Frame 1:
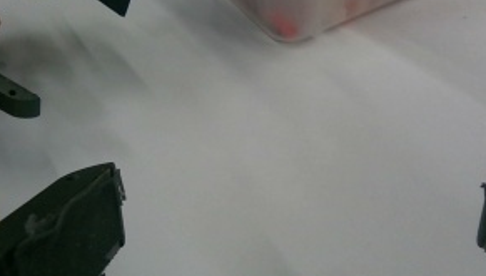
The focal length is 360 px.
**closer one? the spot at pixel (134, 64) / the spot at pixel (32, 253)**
Looks like the spot at pixel (32, 253).

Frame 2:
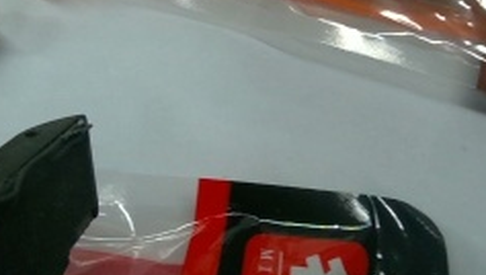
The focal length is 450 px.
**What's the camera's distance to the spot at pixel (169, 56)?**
Estimated at 157 millimetres.

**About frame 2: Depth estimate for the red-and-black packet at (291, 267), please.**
Roughly 112 millimetres.

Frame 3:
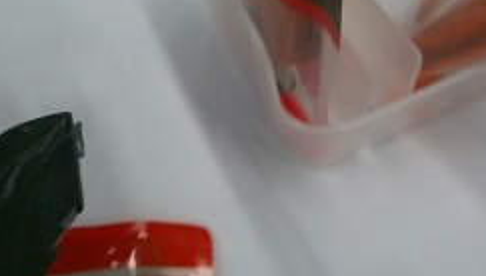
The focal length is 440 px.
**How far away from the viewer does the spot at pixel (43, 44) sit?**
It's 278 millimetres away.

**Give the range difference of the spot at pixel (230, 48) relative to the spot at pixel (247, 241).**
46 millimetres farther.

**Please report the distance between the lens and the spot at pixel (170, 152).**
232 millimetres or so.

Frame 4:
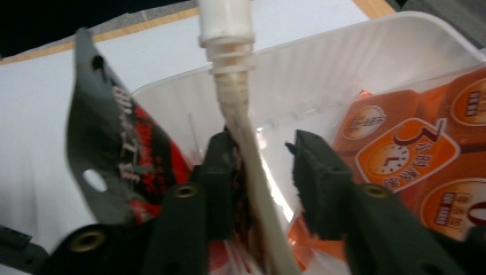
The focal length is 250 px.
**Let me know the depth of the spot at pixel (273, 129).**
The depth is 242 millimetres.

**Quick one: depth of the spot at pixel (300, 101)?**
238 millimetres, roughly.

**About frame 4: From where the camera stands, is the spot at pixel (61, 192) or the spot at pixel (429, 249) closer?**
The spot at pixel (429, 249) is in front.

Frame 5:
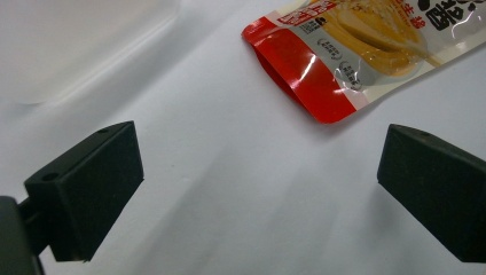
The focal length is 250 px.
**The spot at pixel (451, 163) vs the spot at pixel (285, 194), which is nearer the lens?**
The spot at pixel (451, 163), by the look of it.

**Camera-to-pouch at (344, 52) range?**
Approximately 132 millimetres.

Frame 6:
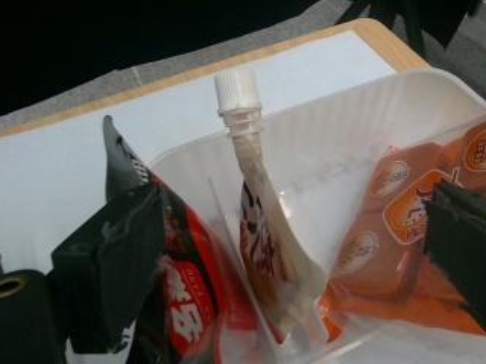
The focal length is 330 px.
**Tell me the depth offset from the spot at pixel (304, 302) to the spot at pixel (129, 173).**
Roughly 43 millimetres farther from the camera.

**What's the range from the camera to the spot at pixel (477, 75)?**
About 1267 millimetres from the camera.

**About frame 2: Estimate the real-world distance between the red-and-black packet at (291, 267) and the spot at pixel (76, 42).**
I'd say 111 millimetres.

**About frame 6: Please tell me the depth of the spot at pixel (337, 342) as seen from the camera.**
Close to 191 millimetres.

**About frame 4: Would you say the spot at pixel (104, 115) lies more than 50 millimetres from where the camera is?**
yep

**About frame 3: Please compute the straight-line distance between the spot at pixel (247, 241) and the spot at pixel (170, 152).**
About 62 millimetres, straight-line.

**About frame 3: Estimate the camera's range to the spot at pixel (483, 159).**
It's roughly 216 millimetres from the lens.

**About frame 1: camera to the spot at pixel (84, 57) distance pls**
Roughly 298 millimetres.

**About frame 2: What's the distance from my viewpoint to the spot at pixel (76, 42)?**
I'd say 164 millimetres.

